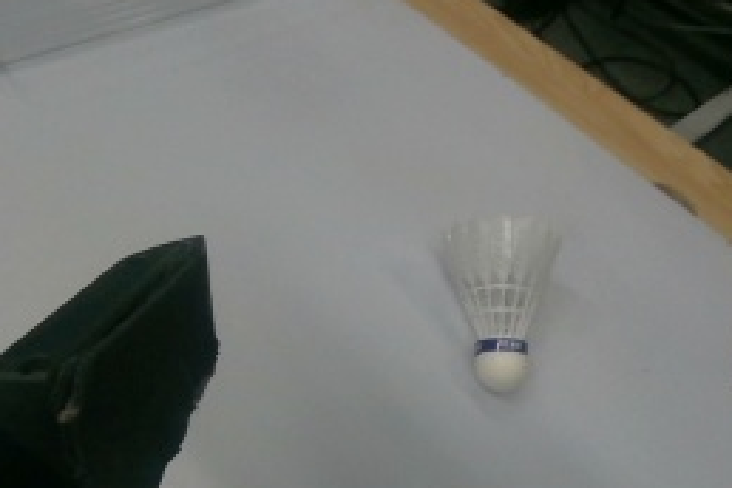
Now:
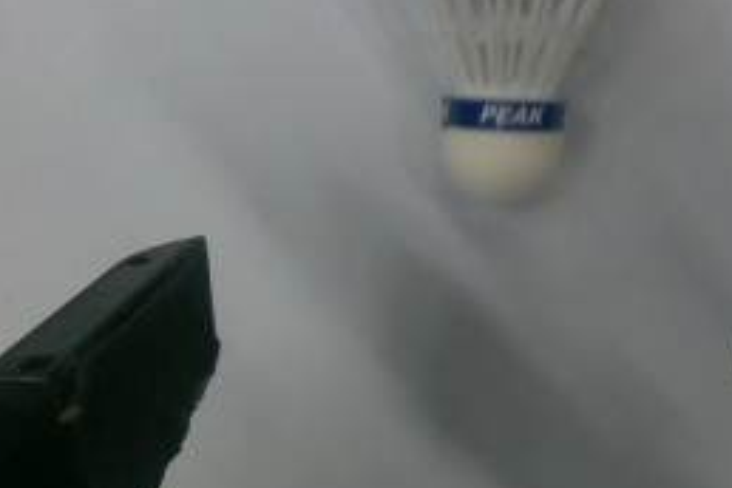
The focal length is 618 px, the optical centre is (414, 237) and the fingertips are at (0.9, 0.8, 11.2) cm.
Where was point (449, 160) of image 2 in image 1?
[479, 369]
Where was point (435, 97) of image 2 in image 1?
[469, 348]
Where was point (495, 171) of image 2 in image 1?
[503, 368]
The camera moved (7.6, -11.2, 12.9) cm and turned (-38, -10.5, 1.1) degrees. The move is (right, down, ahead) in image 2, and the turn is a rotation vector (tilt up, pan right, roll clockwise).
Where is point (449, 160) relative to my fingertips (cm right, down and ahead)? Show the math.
Same point in image 1: (479, 369)
Lens distortion: small
With the camera's turn undone = (479, 369) rotated by (38, 10.5, -1.1) degrees = (612, -71)
Parallax in y = -71 - 160 = -231 px
Pixels from centre = -71 - 237 = -308 px
Depth = (focal length * move down - pixels from centre * move ahead) / parallax = (618 * (-11.2) - (-308) * 12.9) / (-231) = (-6921.6 - (-3973.2)) / (-231) = -2948.4 / (-231) = 12.8 cm
Right of the camera = (x - centre x) * depth / focal length = (449 - 414) * 12.8 / 618 = 0.7 cm
Down from the camera = (y - centre y) * depth / focal length = (160 - 237) * 12.8 / 618 = -1.6 cm
Offset = (right, down, depth) - fingertips = (0.7, -1.6, 12.8) - (0.9, 0.8, 11.2) = (-0.2, -2.4, 1.6) cm
Between the fingers? no
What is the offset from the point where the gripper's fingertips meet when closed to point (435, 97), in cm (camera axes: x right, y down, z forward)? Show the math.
Same point in image 1: (469, 348)
Lens distortion: small
With the camera's turn undone = (469, 348) rotated by (38, 10.5, -1.1) degrees = (602, -97)
Parallax in y = -97 - 97 = -194 px
Pixels from centre = -97 - 237 = -334 px
Depth = (focal length * move down - pixels from centre * move ahead) / parallax = (618 * (-11.2) - (-334) * 12.9) / (-194) = (-6921.6 - (-4308.6)) / (-194) = -2613 / (-194) = 13.5 cm
Right of the camera = (x - centre x) * depth / focal length = (435 - 414) * 13.5 / 618 = 0.5 cm
Down from the camera = (y - centre y) * depth / focal length = (97 - 237) * 13.5 / 618 = -3.1 cm
Offset = (right, down, depth) - fingertips = (0.5, -3.1, 13.5) - (0.9, 0.8, 11.2) = (-0.4, -3.9, 2.3) cm
Between the fingers? no
